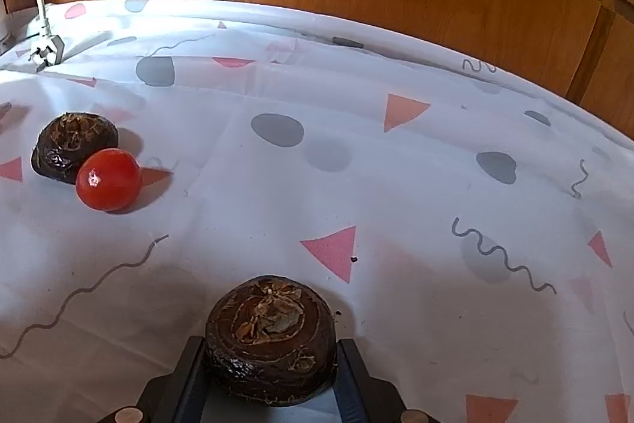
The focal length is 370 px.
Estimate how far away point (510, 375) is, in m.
0.12
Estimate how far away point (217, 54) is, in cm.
25.8
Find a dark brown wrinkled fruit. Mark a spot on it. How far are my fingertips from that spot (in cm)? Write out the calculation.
Where the fingertips would meet: at (272, 351), depth ≈ 12.9 cm
Dark brown wrinkled fruit: at (270, 338), depth ≈ 10.3 cm
Ahead = object depth - fingertip depth = 10.3 - 12.9 = -2.6 cm
Right of the fingertips ≈ -0.1 cm
Down from the fingertips ≈ -1.1 cm
Straight-line distance = √(ahead² + right² + down²) = √((-2.6)² + (-0.1)² + (-1.1)²) = 2.8 cm
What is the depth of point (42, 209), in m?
0.15
